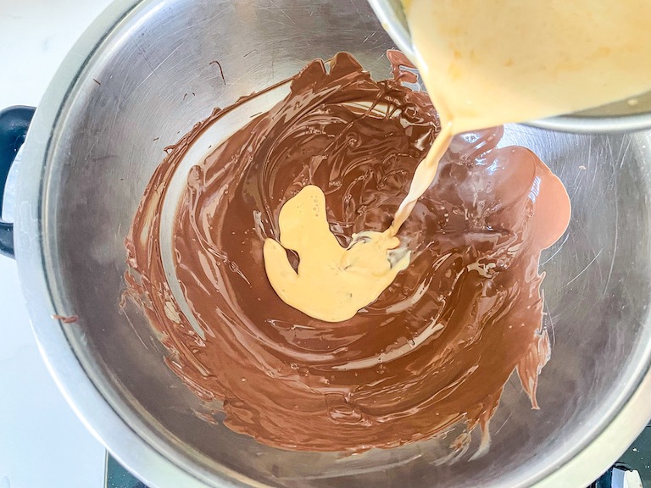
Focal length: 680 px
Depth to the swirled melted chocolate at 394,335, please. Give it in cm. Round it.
28 cm.
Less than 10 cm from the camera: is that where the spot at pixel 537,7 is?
No.
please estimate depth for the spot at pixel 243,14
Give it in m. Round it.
0.25 m.
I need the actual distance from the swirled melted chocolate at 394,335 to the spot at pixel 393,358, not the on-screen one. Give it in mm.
10 mm.
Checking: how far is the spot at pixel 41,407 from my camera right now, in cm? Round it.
26 cm.
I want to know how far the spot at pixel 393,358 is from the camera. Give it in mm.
273 mm.
